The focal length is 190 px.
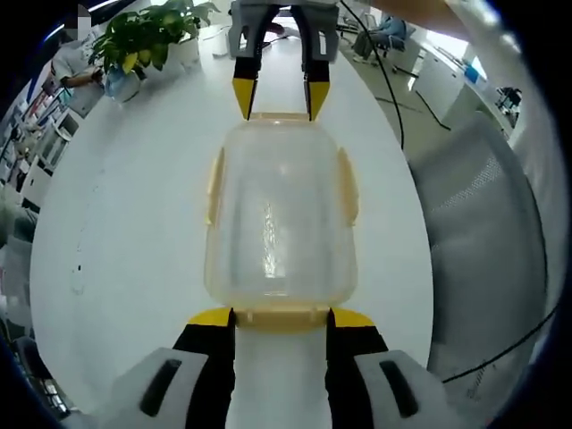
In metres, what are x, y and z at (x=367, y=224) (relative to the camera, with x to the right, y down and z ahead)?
(0.106, 0.005, 0.221)

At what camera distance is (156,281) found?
0.638 feet

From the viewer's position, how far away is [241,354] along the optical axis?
168 mm

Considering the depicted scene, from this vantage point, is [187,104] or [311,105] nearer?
[311,105]

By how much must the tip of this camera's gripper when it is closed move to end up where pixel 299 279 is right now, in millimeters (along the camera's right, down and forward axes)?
(17, 1, 38)

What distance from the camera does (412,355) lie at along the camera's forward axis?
0.157 m

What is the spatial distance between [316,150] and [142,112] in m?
0.474

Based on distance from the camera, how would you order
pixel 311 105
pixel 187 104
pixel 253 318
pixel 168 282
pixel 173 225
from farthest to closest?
pixel 187 104
pixel 173 225
pixel 168 282
pixel 311 105
pixel 253 318

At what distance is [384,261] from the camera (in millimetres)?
204

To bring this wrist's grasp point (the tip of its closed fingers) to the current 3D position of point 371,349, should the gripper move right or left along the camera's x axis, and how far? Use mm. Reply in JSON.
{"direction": "right", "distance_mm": 39}

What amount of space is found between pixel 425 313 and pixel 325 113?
0.355m

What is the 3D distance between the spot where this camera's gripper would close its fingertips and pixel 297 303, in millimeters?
40

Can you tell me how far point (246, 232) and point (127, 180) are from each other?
0.891 feet

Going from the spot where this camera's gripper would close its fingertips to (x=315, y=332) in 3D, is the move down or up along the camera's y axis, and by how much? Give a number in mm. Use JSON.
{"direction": "down", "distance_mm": 70}

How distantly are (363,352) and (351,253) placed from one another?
0.158 meters

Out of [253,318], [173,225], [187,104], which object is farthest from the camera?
[187,104]

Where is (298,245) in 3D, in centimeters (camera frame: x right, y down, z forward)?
(1.4, 2.2, 17.4)

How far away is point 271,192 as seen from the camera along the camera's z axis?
0.196 metres

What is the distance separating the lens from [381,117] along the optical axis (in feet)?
0.980

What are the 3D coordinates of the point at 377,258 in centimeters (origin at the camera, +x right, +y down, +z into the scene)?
(11.4, 4.5, 20.5)

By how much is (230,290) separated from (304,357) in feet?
0.368

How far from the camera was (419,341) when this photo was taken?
163 millimetres

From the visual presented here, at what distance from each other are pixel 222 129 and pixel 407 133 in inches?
75.09

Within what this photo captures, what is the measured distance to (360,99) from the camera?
0.318 m

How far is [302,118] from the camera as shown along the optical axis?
7.21 inches

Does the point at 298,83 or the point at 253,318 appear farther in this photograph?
the point at 298,83

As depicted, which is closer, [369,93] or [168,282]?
[168,282]
